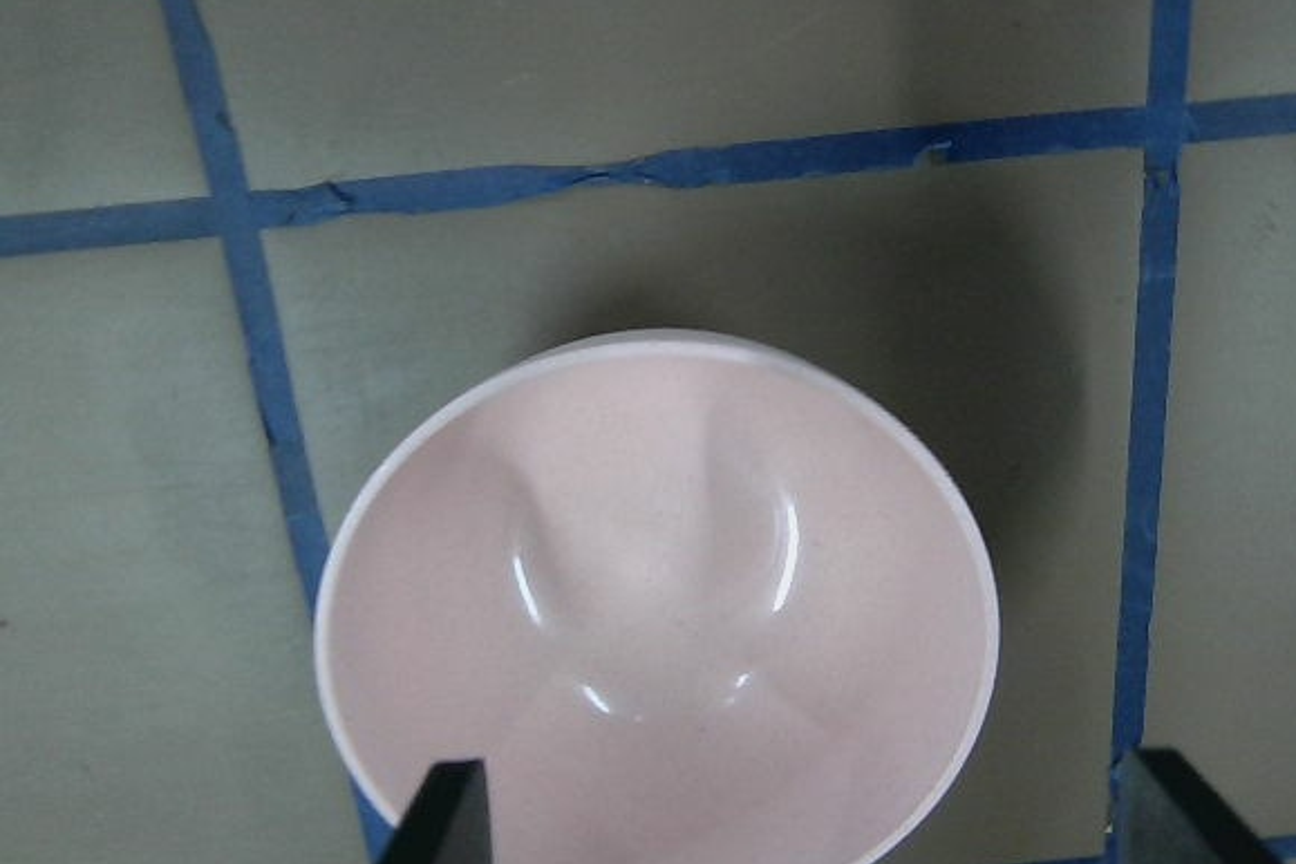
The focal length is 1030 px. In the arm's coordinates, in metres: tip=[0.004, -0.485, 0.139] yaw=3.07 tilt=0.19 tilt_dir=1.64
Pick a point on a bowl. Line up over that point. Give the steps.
Bowl: pixel (659, 576)
Spot straight below the gripper: (752, 488)
Offset right in the picture: about -0.026 m
Offset up in the picture: about -0.028 m
Picture right, in the arm's axes = (cos(yaw), sin(yaw)) = (cos(3.07), sin(3.07)) = (-0.997, 0.072)
Picture up, in the arm's axes = (-sin(yaw), cos(yaw)) = (-0.072, -0.997)
Move = offset right * picture right + offset up * picture up = -0.026 * (-0.997, 0.072) + (-0.028) * (-0.072, -0.997) = (0.028, 0.026) m
Target = tip + move = (0.004, -0.485) + (0.028, 0.026) = (0.032, -0.459) m
Distance to move = sqrt(0.028^2 + 0.026^2) = 0.038 m
Lined up already (within 0.02 m)? 0.038 >= 0.02, so no
